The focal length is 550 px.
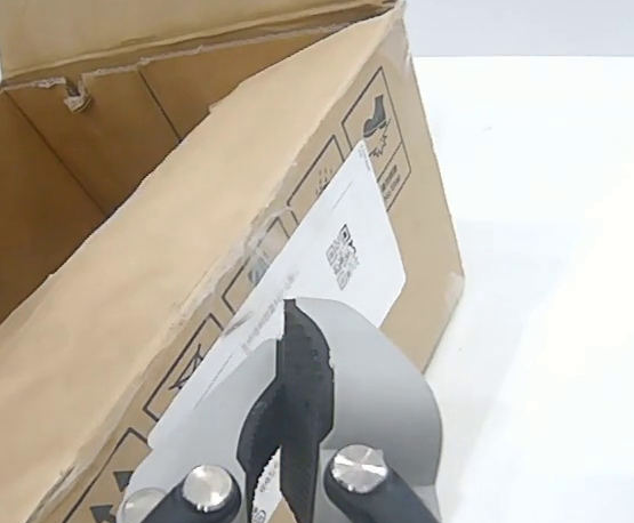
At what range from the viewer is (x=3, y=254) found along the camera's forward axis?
0.393 m

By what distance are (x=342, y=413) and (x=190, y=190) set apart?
0.126 meters

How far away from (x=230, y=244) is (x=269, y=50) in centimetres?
12.9

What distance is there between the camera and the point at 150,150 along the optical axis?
1.143ft

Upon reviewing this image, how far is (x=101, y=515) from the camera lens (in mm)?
131

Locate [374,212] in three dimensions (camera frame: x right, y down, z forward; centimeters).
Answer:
(2.1, -1.7, 22.0)

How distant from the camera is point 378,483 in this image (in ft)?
0.257

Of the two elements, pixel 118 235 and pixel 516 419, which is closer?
pixel 118 235

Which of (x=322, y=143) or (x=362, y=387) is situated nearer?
(x=362, y=387)

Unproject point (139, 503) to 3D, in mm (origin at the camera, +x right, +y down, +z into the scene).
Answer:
(-27, 37, 79)

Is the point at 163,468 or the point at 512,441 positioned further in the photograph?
the point at 512,441

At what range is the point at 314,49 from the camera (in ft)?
0.764

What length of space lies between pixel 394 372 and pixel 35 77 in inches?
14.01

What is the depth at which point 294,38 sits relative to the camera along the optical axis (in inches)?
9.50

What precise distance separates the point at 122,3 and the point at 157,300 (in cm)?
20.5

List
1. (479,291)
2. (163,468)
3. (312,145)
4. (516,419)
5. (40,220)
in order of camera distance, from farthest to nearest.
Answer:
(40,220)
(479,291)
(516,419)
(312,145)
(163,468)

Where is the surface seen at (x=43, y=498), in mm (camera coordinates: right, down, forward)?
(-65, 56, 120)

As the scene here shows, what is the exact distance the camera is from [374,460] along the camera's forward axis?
3.24 inches

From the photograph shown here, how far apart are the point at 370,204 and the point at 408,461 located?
138 millimetres

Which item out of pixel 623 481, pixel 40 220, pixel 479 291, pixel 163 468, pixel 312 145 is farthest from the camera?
pixel 40 220

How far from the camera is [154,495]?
80 mm

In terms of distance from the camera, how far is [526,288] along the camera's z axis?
0.303 meters

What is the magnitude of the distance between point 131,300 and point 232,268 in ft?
0.112
